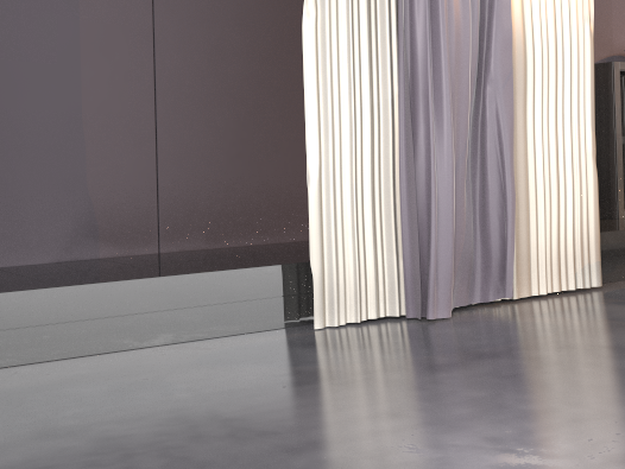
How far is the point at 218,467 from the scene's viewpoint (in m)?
2.90

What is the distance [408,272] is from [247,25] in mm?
1837

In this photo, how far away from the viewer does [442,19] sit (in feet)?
16.4

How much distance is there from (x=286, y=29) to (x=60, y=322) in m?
2.40

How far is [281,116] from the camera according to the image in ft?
20.0

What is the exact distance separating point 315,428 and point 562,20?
3.28m

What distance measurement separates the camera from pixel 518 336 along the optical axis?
456 centimetres

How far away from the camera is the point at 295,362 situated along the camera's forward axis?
13.9 ft

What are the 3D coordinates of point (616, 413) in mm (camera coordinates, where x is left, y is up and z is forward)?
(-929, -549, 3226)

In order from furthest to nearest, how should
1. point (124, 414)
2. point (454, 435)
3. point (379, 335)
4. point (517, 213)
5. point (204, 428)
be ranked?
point (517, 213), point (379, 335), point (124, 414), point (204, 428), point (454, 435)

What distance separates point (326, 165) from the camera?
194 inches

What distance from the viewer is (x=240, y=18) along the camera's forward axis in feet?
19.5

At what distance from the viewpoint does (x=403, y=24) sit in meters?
4.90

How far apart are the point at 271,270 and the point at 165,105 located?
51.2 inches

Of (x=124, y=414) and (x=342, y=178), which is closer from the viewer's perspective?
(x=124, y=414)

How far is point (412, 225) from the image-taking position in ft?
16.5

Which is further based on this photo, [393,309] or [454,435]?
[393,309]

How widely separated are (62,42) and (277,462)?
10.5ft

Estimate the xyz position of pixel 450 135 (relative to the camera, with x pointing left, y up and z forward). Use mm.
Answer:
(-668, 474, 5032)

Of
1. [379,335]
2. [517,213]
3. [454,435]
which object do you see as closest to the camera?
[454,435]

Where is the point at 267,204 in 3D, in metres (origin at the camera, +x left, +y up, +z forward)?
(0.25, 0.17, 6.10)

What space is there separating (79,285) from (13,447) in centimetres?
139

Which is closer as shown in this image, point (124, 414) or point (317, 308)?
point (124, 414)
